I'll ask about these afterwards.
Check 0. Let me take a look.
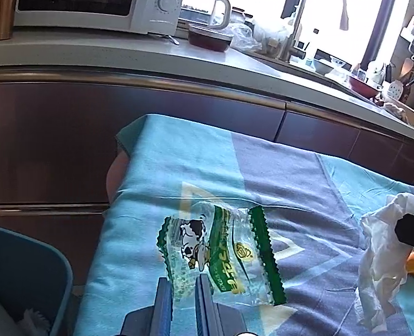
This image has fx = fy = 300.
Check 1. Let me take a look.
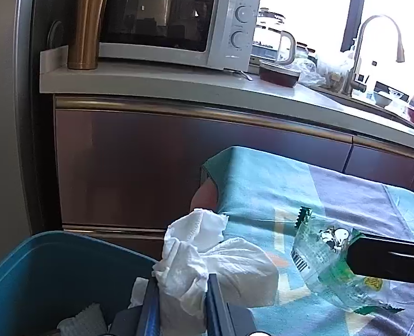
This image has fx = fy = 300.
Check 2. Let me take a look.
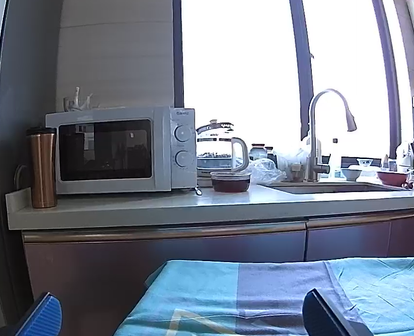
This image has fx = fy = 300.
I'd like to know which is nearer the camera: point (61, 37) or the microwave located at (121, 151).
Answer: The microwave located at (121, 151).
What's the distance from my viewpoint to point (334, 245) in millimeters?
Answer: 781 mm.
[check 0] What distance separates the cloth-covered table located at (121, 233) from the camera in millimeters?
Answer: 233 mm.
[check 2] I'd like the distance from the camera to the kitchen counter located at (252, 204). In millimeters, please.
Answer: 724 mm.
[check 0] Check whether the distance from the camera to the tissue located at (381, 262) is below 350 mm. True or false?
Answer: True.
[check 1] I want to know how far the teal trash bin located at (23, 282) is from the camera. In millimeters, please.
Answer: 280 mm.
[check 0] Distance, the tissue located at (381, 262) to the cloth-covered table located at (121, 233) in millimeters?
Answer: 195 mm.
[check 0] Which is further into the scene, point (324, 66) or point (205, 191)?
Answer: Point (324, 66).
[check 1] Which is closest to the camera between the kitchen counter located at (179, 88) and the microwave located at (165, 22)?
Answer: The kitchen counter.
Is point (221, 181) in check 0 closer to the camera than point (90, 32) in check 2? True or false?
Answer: True.
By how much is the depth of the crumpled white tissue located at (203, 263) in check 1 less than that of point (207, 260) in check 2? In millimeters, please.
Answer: 576 mm.
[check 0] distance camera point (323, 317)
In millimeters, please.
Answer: 212 mm.
